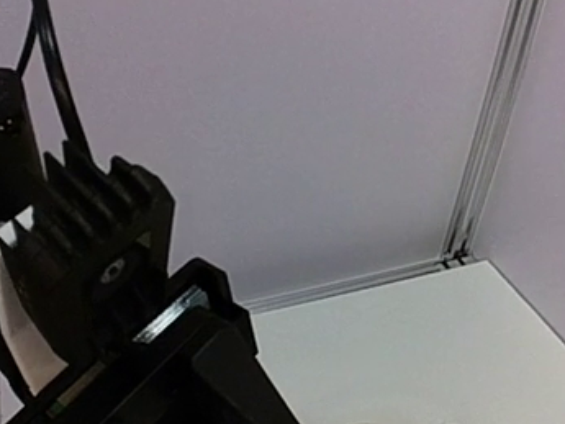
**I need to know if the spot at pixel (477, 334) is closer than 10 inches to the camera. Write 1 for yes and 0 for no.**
0

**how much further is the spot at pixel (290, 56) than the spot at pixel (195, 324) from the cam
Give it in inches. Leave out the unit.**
16.5

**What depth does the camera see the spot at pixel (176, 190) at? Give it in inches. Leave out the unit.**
25.2

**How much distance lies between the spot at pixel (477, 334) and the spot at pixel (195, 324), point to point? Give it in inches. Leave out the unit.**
23.2

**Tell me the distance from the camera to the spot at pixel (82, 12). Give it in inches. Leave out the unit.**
19.3

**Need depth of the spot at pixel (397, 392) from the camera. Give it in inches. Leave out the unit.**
23.7

